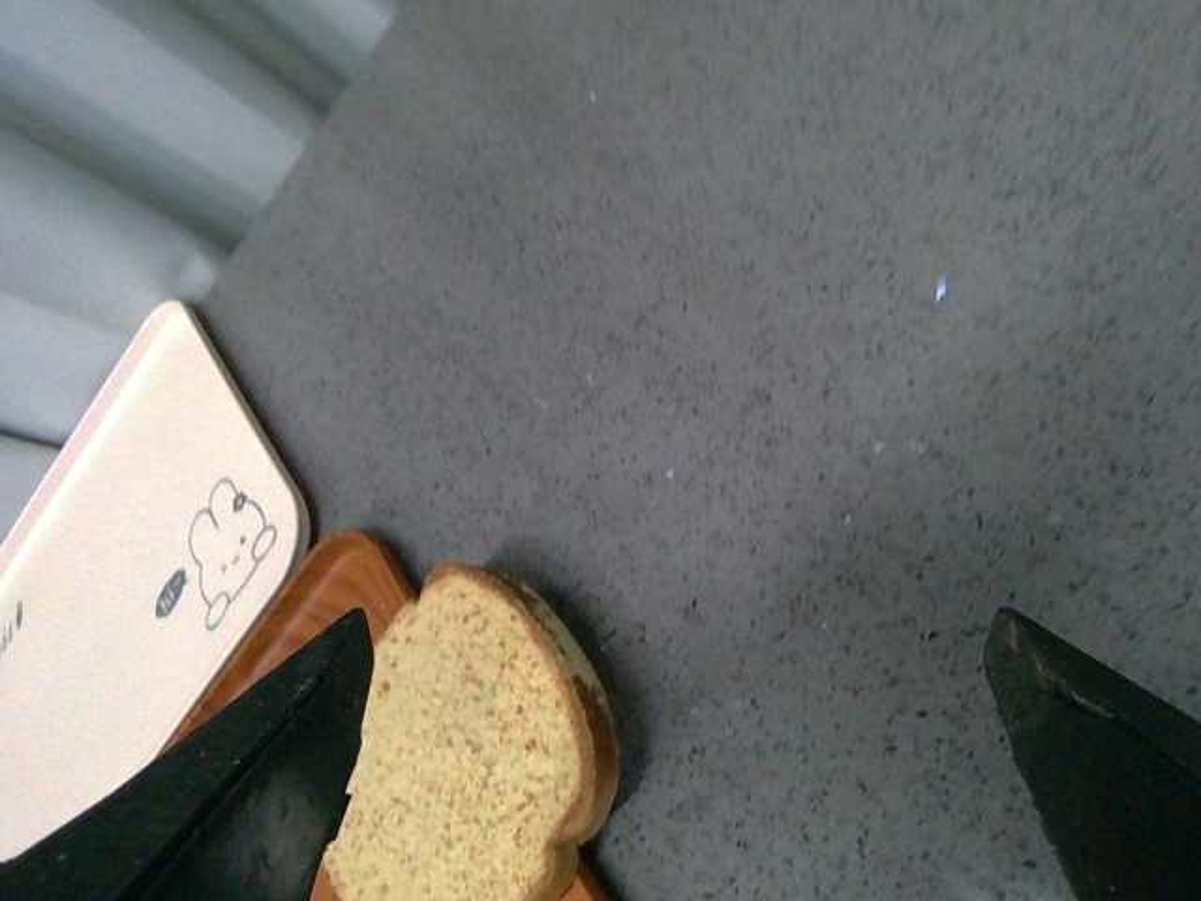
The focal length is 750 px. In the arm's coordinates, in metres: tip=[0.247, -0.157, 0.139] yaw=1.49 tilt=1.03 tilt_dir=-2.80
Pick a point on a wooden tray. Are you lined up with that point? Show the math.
Wooden tray: at (348, 573)
Spot straight below the gripper: (913, 699)
Offset right in the picture ≈ -0.245 m
Offset up in the picture ≈ 0.062 m
Picture right, in the arm's axes = (cos(yaw), sin(yaw)) = (cos(1.49), sin(1.49)) = (0.081, 0.997)
Picture up, in the arm's axes = (-sin(yaw), cos(yaw)) = (-0.997, 0.081)
Move = offset right * picture right + offset up * picture up = -0.245 * (0.081, 0.997) + 0.062 * (-0.997, 0.081) = (-0.082, -0.239) m
Target = tip + move = (0.247, -0.157) + (-0.082, -0.239) = (0.165, -0.396) m
Length of the move = sqrt((-0.082)^2 + (-0.239)^2) = 0.253 m
Lined up (within 0.02 m)? 0.253 >= 0.02, so no
